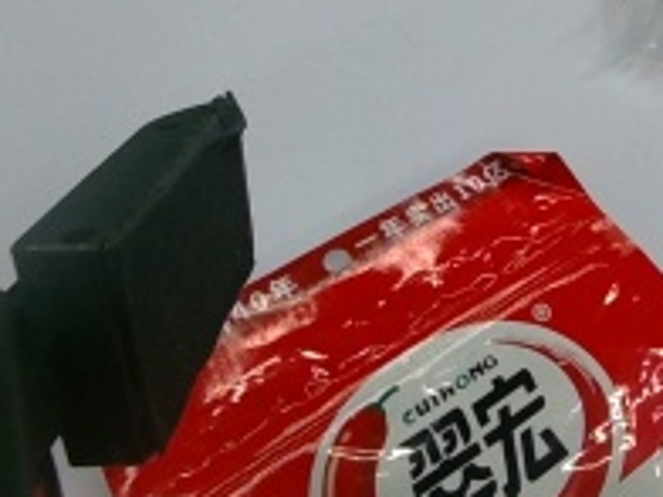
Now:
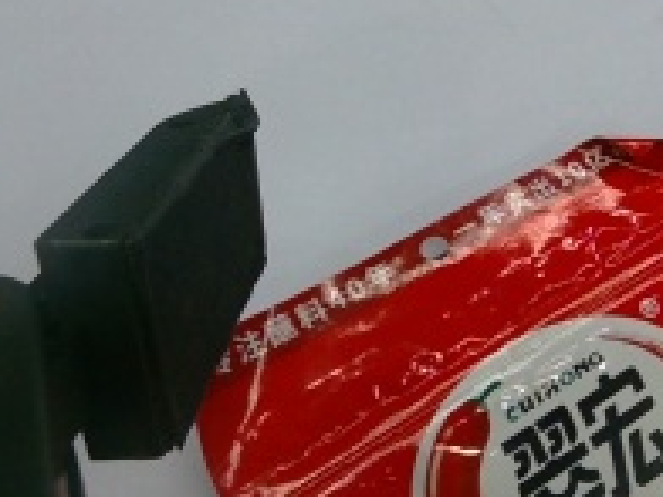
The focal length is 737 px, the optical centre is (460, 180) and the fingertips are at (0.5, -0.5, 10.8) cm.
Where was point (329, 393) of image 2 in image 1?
[230, 404]
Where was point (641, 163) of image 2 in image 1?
[537, 176]
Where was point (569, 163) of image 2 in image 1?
[470, 177]
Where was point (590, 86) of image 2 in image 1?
[491, 104]
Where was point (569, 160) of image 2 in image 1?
[470, 174]
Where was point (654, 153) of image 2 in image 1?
[548, 166]
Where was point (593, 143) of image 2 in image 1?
[493, 157]
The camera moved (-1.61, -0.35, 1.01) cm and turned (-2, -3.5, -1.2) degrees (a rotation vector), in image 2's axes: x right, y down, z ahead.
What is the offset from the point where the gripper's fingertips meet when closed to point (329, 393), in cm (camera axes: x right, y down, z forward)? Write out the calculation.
Match in image 1: (230, 404)
Lens distortion: small
With the camera's turn undone = (230, 404) rotated by (2, 3.5, 1.2) degrees = (276, 368)
Shift in x = 276 - 329 = -53 px
Pixels from centre = 276 - 460 = -184 px
Depth = (focal length * move right - pixels from centre * move ahead) / shift = (737 * (-1.61) - (-184) * 1.01) / (-53) = (-1186.57 - (-185.84)) / (-53) = -1000.73 / (-53) = 18.9 cm
Right of the camera = (x - centre x) * depth / focal length = (329 - 460) * 18.9 / 737 = -3.4 cm
Down from the camera = (y - centre y) * depth / focal length = (393 - 180) * 18.9 / 737 = 5.5 cm
Offset = (right, down, depth) - fingertips = (-3.4, 5.5, 18.9) - (0.5, -0.5, 10.8) = (-3.9, 6.0, 8.1) cm
Would closing now pinch that exact spot? no
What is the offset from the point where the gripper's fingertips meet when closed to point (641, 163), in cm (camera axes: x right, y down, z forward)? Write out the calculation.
Match in image 1: (537, 176)
Lens distortion: small
With the camera's turn undone = (537, 176) rotated by (2, 3.5, 1.2) degrees = (583, 152)
Shift in x = 583 - 641 = -58 px
Pixels from centre = 583 - 460 = 123 px
Depth = (focal length * move right - pixels from centre * move ahead) / shift = (737 * (-1.61) - 123 * 1.01) / (-58) = (-1186.57 - 124.23) / (-58) = -1310.8 / (-58) = 22.6 cm
Right of the camera = (x - centre x) * depth / focal length = (641 - 460) * 22.6 / 737 = 5.6 cm
Down from the camera = (y - centre y) * depth / focal length = (163 - 180) * 22.6 / 737 = -0.5 cm
Offset = (right, down, depth) - fingertips = (5.6, -0.5, 22.6) - (0.5, -0.5, 10.8) = (5.1, 0.0, 11.8) cm
Would closing now pinch that exact spot? no
